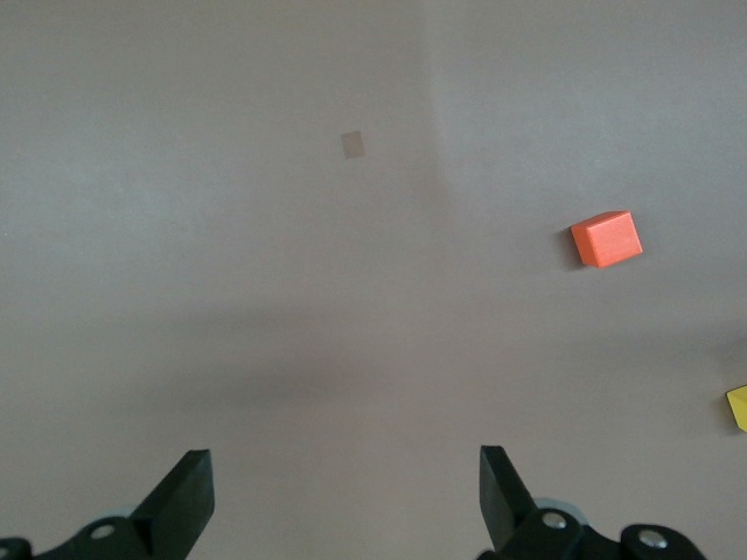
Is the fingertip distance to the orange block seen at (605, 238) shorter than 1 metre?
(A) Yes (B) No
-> A
